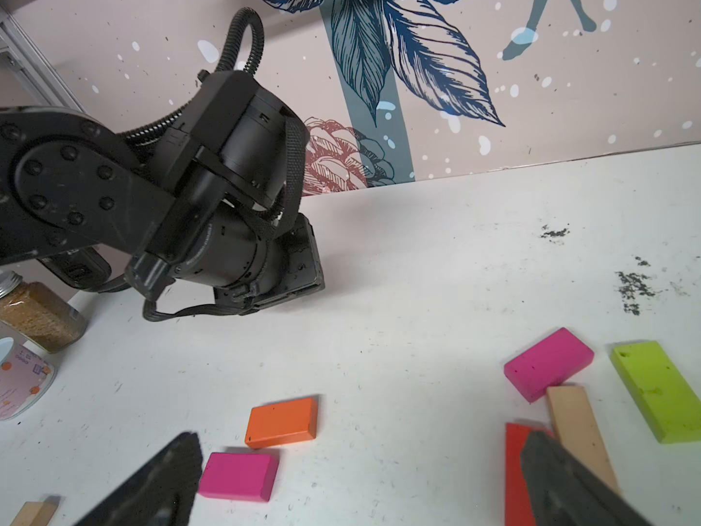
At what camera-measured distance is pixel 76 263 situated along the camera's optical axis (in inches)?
19.27

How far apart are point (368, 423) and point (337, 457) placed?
0.114ft

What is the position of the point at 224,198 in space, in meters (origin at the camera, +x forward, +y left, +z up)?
(0.205, 0.077, 0.037)

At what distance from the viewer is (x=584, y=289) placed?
298 mm

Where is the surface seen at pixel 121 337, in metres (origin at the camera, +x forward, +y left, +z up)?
(0.474, 0.322, -0.097)

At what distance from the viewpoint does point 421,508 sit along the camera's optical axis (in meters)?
0.224

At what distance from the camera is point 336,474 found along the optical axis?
0.844 feet

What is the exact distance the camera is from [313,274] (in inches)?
11.34

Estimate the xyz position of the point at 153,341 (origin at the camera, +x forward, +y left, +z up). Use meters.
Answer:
(0.444, 0.261, -0.096)

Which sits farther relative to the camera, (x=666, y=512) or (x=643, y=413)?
(x=643, y=413)

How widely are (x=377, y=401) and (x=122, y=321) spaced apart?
1.391 ft

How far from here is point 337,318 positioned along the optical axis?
370mm

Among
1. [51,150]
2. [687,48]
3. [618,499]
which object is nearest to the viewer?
[618,499]

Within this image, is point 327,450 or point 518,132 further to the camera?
point 518,132

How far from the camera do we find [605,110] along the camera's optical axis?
1.374 ft

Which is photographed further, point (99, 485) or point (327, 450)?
point (99, 485)

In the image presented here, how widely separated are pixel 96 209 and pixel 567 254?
385 mm

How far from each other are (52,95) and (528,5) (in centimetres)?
82.5

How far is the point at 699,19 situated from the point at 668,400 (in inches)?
15.69

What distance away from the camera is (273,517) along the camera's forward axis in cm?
25.1

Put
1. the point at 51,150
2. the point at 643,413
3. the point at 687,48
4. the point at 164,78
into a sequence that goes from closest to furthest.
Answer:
the point at 51,150, the point at 643,413, the point at 687,48, the point at 164,78

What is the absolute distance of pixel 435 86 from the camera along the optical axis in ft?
1.521

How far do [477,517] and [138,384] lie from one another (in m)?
0.381
